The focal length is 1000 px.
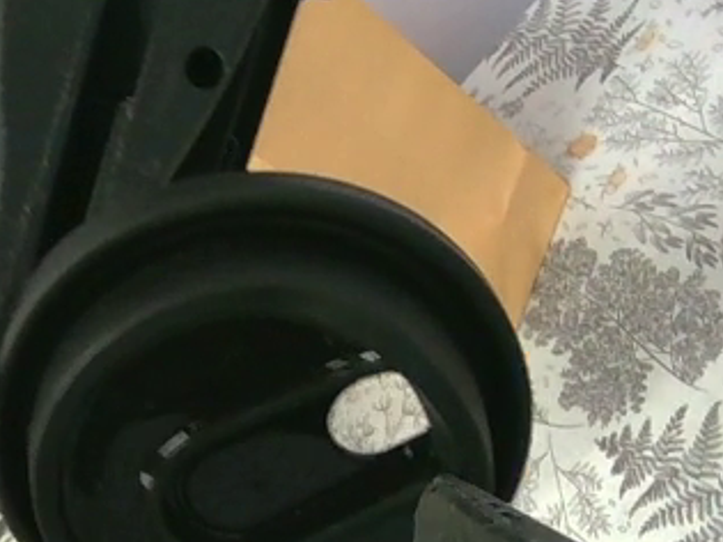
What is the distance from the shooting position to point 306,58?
568 millimetres

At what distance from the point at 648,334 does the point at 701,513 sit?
0.115 m

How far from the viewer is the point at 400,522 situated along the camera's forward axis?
0.157 m

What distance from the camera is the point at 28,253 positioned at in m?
0.162

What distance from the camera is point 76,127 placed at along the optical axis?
0.182 metres

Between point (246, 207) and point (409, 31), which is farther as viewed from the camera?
point (409, 31)

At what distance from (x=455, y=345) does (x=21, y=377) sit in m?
0.064

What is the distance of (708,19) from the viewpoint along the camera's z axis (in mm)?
716

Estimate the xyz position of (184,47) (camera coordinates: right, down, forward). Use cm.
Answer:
(-3.4, -4.3, 19.3)

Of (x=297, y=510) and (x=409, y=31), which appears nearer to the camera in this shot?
(x=297, y=510)

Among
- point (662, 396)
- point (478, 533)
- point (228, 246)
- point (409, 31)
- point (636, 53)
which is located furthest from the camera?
point (409, 31)

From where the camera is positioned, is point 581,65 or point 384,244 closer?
point 384,244

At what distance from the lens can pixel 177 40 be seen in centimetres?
19.3

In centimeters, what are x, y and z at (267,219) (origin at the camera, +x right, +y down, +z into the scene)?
(-1.4, -0.7, 14.4)

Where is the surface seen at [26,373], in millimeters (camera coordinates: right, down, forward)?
(-50, 15, 143)

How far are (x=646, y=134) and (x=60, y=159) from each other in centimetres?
58.1

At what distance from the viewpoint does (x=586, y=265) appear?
0.684 metres

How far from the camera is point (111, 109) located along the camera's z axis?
0.187m

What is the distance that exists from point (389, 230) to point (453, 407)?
1.05 inches

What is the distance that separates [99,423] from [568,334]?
55.1cm

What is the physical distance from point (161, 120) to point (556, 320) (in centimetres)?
51.8

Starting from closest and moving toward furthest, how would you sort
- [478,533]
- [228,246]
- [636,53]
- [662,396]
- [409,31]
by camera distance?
[478,533] < [228,246] < [662,396] < [636,53] < [409,31]

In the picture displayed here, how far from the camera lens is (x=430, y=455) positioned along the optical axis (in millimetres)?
154
